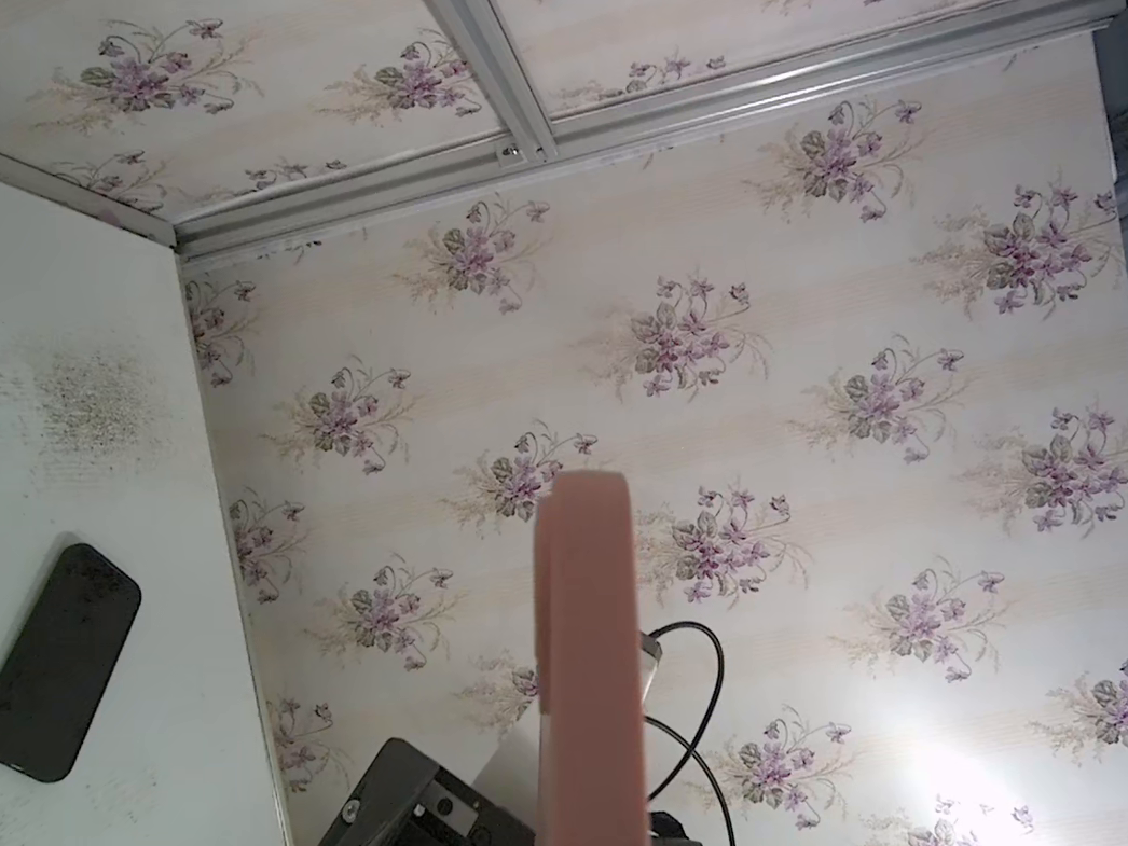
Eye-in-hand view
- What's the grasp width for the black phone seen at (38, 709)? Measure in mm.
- 68 millimeters.
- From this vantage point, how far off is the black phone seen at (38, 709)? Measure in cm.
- 49.7 centimeters.
